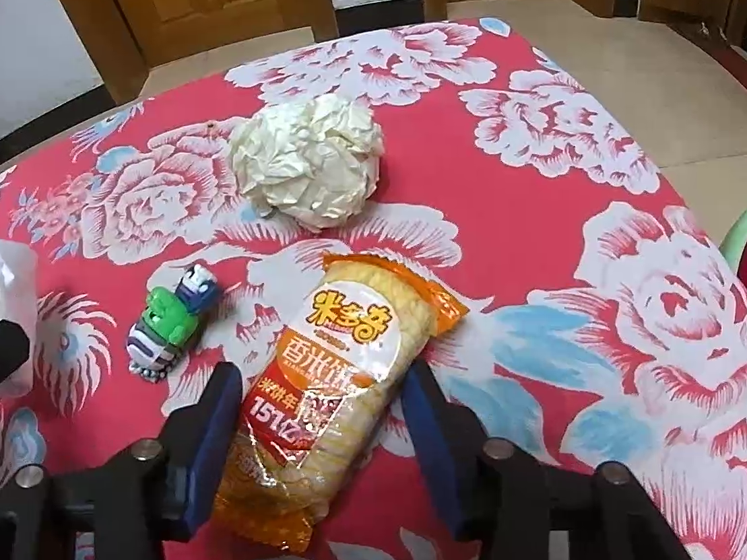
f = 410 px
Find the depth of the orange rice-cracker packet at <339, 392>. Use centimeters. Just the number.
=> 10.9
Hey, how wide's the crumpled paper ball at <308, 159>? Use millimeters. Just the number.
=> 63
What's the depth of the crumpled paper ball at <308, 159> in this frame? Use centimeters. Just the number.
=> 14.3
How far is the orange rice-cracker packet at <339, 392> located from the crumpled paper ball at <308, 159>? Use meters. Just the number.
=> 0.081
